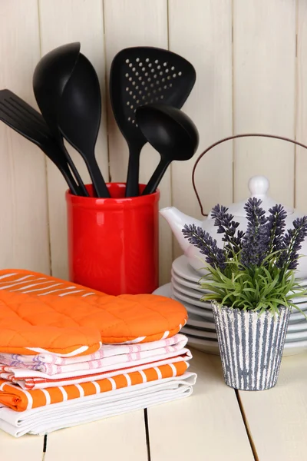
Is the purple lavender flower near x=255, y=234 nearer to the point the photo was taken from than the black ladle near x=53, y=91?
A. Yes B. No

A. Yes

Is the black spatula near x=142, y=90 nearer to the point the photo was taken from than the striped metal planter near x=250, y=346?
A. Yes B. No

B. No

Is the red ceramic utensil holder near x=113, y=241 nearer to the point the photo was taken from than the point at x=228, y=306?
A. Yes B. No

B. No

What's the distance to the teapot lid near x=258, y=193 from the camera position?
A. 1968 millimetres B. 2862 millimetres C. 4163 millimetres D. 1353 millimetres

D. 1353 millimetres

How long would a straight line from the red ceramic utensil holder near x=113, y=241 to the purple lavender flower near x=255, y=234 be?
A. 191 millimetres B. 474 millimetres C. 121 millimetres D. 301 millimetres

D. 301 millimetres

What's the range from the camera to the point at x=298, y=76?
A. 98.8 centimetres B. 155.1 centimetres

B. 155.1 centimetres

